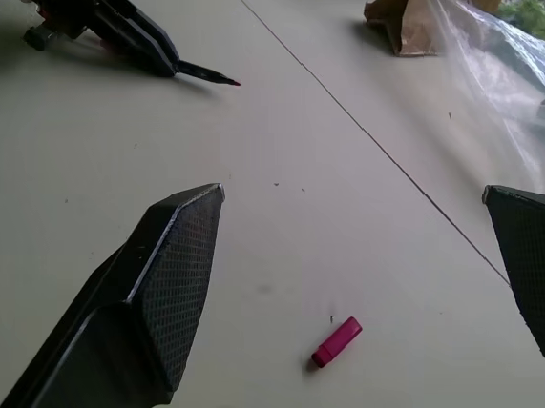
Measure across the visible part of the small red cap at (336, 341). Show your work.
True size ≈ 3.1 cm
Opposite edges: (315, 363), (357, 321)
Size in the image = √((357 − 315)² + (363 − 321)²) = 59 px
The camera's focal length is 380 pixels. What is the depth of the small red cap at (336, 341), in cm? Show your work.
Depth = focal length × true size / size in the image = 380 × 3.1 / 59 = 20.0 cm
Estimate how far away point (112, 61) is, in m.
0.283
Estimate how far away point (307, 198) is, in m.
0.262
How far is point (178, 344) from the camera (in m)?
0.072
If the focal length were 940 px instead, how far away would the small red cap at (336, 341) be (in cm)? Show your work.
Depth = focal length × true size / size in the image = 940 × 3.1 / 59 = 49.4 cm
